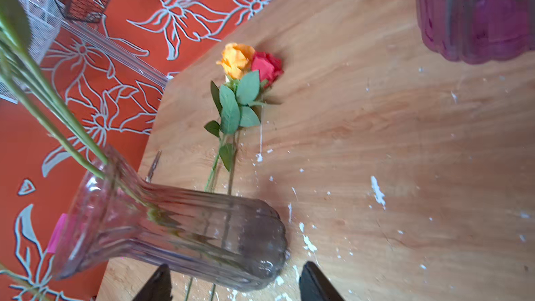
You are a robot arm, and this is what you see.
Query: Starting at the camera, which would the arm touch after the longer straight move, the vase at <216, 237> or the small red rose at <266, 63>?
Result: The small red rose.
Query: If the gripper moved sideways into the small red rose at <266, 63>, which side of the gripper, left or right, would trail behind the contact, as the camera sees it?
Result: Left.
